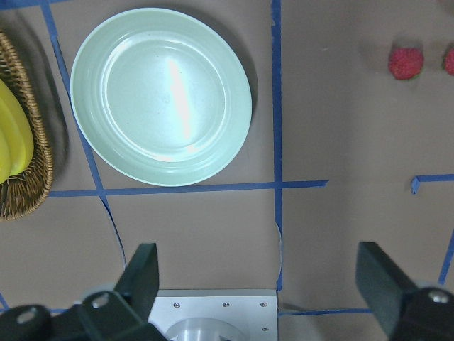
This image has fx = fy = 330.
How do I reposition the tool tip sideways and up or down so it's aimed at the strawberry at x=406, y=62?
right: 153 mm and up: 107 mm

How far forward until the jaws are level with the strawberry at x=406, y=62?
around 191 mm

